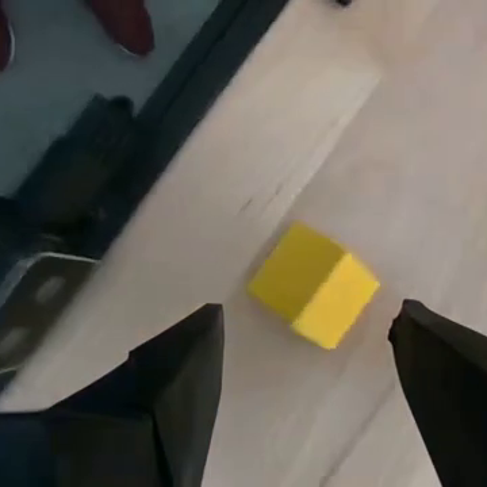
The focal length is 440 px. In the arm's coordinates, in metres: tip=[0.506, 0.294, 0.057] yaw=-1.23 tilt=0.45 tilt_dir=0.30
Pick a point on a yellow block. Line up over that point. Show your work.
Yellow block: pixel (313, 286)
Spot straight below the gripper: (296, 312)
Offset right in the image: about 0.005 m
Offset up in the image: about 0.009 m
Image right, in the arm's axes = (cos(yaw), sin(yaw)) = (cos(-1.23), sin(-1.23)) = (0.334, -0.942)
Image up, in the arm's axes = (-sin(yaw), cos(yaw)) = (0.942, 0.334)
Move = offset right * image right + offset up * image up = 0.005 * (0.334, -0.942) + 0.009 * (0.942, 0.334) = (0.010, -0.002) m
Goal = tip + move = (0.506, 0.294) + (0.010, -0.002) = (0.516, 0.292) m
Distance to move = sqrt(0.010^2 + (-0.002)^2) = 0.010 m
Already lined up (within 0.02 m)? 0.010 < 0.02, so yes
